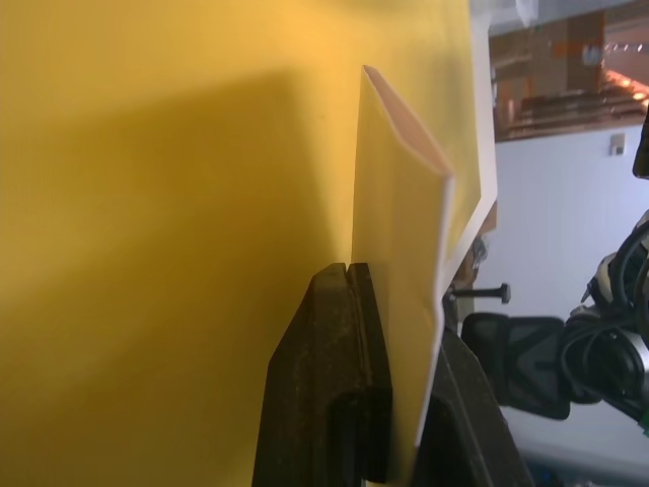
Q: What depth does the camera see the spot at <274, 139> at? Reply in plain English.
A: Maybe 9.6 cm.
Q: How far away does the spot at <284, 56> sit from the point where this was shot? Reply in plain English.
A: 9.9 cm or so.
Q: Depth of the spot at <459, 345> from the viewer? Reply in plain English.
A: 6.7 cm.
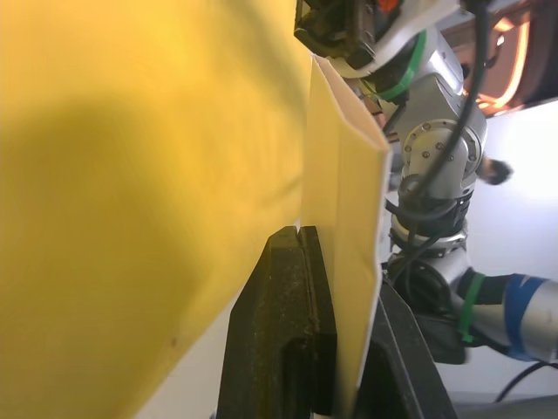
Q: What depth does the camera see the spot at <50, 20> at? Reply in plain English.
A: Maybe 10.4 cm.
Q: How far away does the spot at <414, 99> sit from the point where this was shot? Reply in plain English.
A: 24.4 cm or so.
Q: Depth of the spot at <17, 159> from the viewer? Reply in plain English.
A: 9.0 cm.
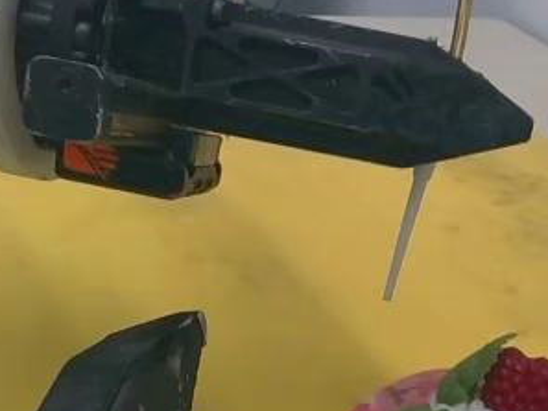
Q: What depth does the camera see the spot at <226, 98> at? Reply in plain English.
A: Maybe 15.4 cm.
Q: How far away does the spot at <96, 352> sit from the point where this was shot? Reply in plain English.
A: 8.5 cm or so.
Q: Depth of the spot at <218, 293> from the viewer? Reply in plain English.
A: 30.7 cm.
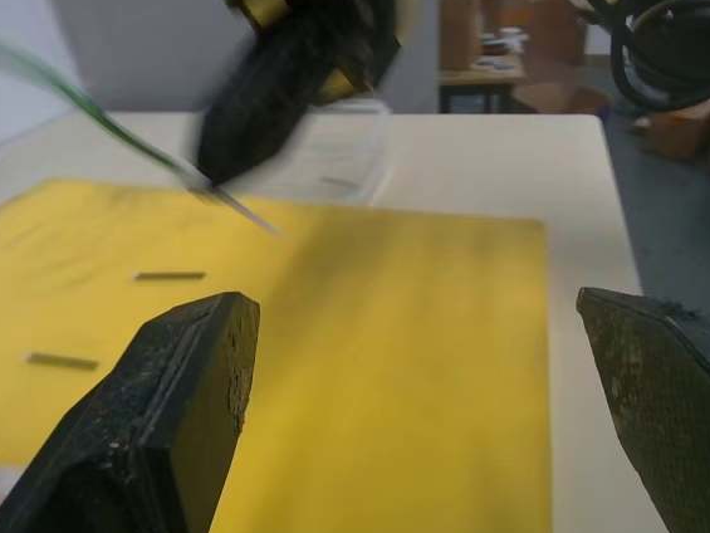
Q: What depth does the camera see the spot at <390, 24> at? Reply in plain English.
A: Maybe 18.7 cm.
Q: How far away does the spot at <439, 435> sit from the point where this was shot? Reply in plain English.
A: 21.8 cm or so.
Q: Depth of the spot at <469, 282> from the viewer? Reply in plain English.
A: 30.6 cm.
